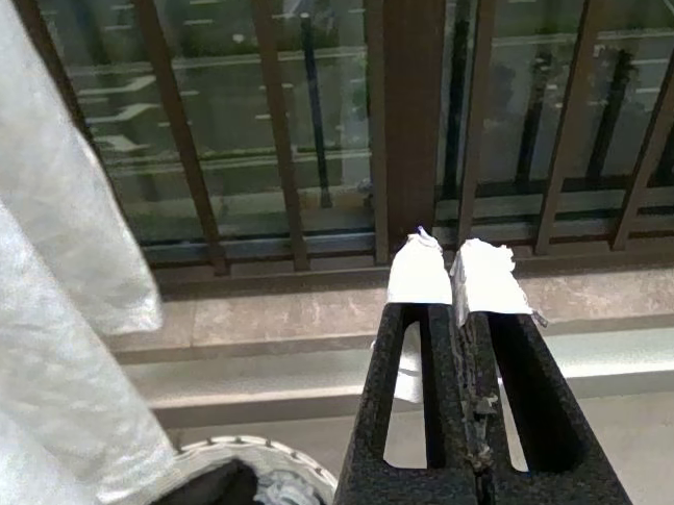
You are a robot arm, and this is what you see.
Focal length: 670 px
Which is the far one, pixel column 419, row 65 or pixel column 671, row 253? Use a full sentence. Of pixel column 419, row 65 and pixel column 671, row 253, the more distant from the viewpoint is pixel column 671, row 253.
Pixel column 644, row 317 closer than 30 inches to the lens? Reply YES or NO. NO.
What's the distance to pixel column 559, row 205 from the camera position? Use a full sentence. The range from the camera to pixel column 559, row 205 is 44.0 inches.
